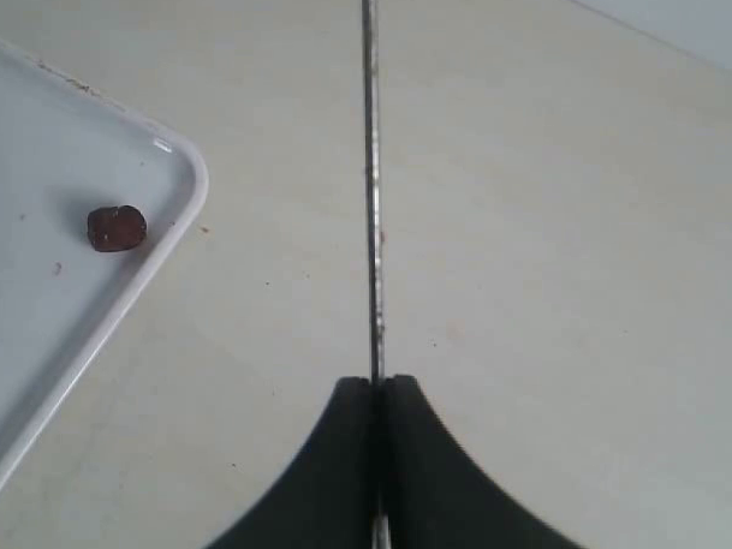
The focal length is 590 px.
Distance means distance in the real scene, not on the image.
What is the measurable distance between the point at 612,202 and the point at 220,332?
222mm

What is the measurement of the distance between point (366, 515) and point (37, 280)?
0.259m

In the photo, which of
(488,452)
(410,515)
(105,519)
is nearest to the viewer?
(410,515)

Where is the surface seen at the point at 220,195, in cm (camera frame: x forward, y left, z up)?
(30.8, 7.6, 4.1)

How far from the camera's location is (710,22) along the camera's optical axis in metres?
0.338

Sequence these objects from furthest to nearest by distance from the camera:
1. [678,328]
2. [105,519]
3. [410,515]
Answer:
[678,328], [105,519], [410,515]

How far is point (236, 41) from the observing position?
1.104 feet

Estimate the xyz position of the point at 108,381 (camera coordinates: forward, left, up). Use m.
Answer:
(0.275, 0.118, -0.049)

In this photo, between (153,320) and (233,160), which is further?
(233,160)

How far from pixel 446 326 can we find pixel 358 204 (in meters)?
0.079

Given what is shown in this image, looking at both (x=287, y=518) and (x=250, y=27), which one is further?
(x=250, y=27)

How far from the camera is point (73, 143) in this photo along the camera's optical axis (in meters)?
0.307

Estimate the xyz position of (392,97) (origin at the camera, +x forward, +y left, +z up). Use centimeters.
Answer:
(33.7, -1.5, 10.1)

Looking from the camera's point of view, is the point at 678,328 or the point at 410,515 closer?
the point at 410,515

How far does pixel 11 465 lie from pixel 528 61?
336mm

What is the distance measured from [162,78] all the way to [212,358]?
0.158m

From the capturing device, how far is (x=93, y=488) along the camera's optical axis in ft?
0.860

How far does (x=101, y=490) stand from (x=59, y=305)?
0.087m

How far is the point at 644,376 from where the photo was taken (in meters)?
0.302

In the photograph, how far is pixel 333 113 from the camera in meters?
0.329

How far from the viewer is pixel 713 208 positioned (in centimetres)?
33.5

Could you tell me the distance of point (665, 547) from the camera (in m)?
0.278

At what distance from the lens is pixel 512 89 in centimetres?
34.6
